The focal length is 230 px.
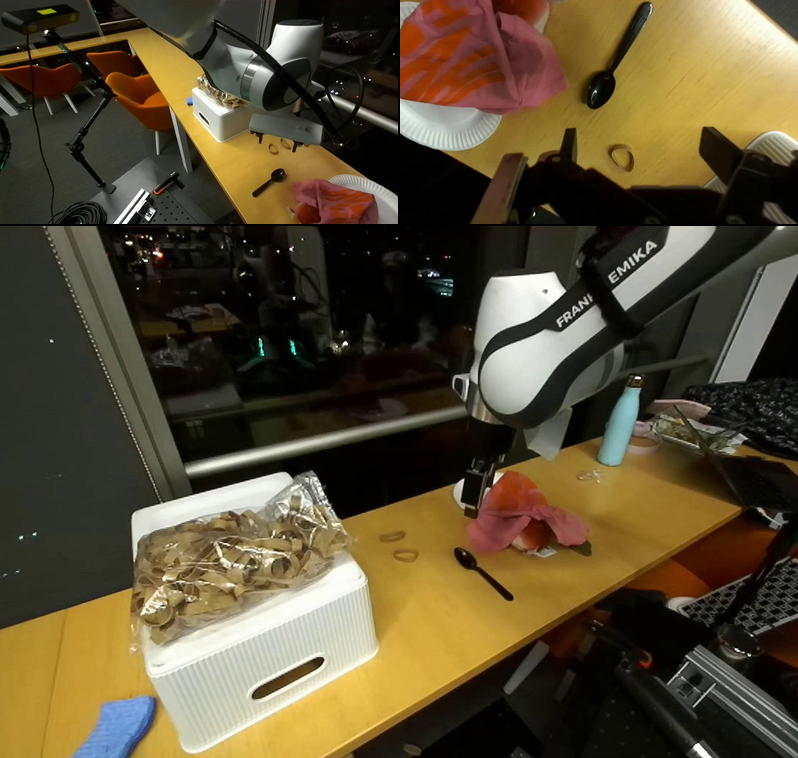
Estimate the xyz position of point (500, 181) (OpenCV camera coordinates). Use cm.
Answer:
(-4.2, 3.0, 9.9)

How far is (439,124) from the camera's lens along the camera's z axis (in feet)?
1.25

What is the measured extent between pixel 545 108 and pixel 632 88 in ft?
0.45

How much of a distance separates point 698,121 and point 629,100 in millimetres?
110

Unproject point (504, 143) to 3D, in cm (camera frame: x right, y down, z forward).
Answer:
(-15.9, 5.3, 38.9)

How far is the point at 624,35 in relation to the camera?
1.003ft

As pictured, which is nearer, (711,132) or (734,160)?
(734,160)

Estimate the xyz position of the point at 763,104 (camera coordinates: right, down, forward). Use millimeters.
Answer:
(236, -11, 326)

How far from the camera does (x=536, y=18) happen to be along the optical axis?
0.26 m

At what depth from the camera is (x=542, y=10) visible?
265 mm

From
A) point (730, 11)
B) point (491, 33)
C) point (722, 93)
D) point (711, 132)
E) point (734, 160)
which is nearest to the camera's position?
point (734, 160)

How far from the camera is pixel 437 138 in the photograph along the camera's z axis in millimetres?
385

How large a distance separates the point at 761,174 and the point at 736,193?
0.075 ft

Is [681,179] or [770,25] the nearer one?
[770,25]

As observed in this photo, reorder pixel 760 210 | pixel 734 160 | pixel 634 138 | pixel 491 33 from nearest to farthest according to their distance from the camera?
pixel 760 210 → pixel 734 160 → pixel 491 33 → pixel 634 138

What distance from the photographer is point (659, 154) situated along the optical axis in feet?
1.23

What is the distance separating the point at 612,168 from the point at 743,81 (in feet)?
0.78

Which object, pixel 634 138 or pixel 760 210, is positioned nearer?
pixel 760 210

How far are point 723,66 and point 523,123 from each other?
30.9 cm

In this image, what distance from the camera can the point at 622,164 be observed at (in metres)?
0.39

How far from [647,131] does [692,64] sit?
0.12 metres

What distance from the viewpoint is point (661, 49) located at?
0.31m

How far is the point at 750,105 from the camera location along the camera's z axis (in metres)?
0.33
